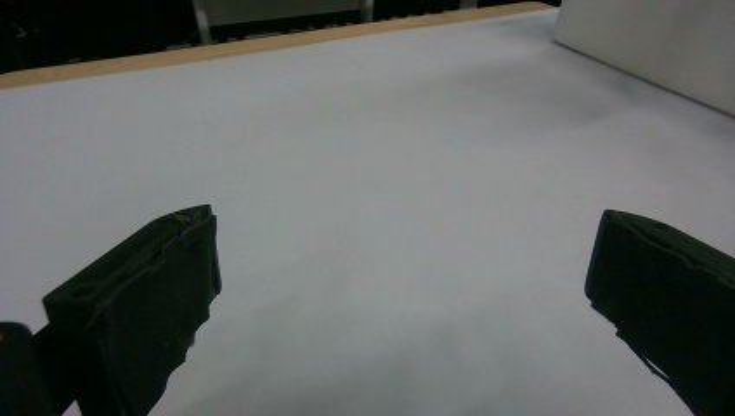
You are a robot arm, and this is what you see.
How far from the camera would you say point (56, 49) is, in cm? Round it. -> 151 cm
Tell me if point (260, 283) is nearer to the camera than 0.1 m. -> no
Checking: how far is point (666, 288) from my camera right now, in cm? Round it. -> 7 cm
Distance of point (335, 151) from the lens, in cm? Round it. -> 27 cm
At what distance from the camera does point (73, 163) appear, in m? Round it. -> 0.25 m
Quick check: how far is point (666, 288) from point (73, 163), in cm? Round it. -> 31 cm
